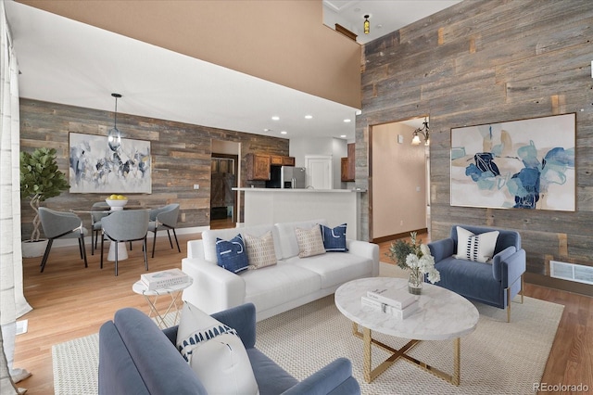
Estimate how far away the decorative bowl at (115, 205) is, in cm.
481.2
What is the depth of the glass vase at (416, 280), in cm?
216.2
